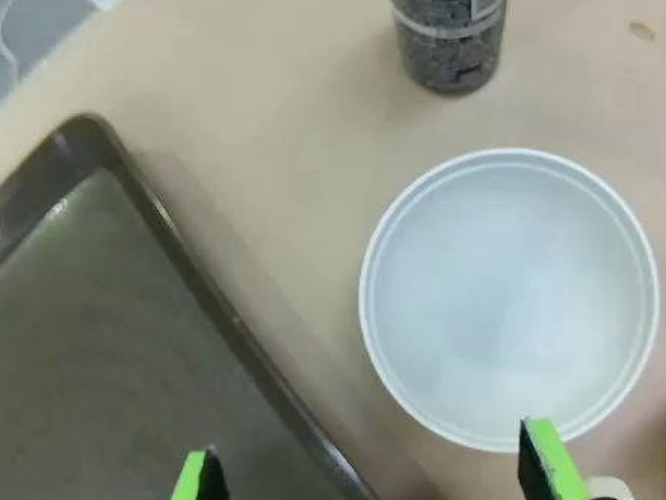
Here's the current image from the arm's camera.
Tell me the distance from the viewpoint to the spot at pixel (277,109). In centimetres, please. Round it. 27
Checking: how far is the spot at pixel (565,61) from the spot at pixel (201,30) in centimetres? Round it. 20
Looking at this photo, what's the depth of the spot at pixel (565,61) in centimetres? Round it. 27
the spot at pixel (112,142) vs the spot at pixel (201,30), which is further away spot at pixel (201,30)
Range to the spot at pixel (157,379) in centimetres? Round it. 24
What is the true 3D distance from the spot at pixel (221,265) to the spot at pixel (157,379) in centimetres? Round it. 6
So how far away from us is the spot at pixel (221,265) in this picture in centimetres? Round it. 26
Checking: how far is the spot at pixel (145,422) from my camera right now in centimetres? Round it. 24
